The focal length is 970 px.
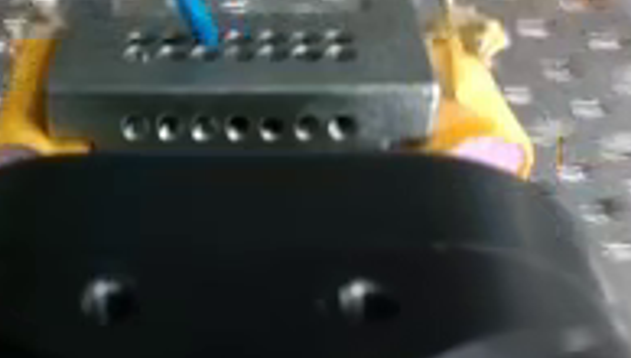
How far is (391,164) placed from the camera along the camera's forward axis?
94mm

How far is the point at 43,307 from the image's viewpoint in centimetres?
7.5

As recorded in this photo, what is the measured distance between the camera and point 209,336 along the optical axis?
73 mm

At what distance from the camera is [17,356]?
72 millimetres

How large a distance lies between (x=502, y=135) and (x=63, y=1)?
243 millimetres

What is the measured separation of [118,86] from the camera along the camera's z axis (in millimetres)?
116

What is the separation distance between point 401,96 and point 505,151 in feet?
0.052

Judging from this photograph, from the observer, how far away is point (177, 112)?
11.8 cm

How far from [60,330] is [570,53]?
0.250m

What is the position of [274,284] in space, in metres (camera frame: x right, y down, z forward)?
(-0.003, 0.009, 0.079)

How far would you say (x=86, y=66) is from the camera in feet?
0.392

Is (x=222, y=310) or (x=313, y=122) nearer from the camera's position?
(x=222, y=310)

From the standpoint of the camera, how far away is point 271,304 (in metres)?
0.077

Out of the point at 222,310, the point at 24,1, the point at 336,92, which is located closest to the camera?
the point at 222,310

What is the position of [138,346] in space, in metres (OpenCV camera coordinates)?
(-0.013, 0.013, 0.072)

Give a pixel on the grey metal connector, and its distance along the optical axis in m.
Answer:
(242, 76), 0.118 m

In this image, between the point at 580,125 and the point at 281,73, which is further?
the point at 580,125

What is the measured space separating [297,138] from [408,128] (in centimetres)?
1.3
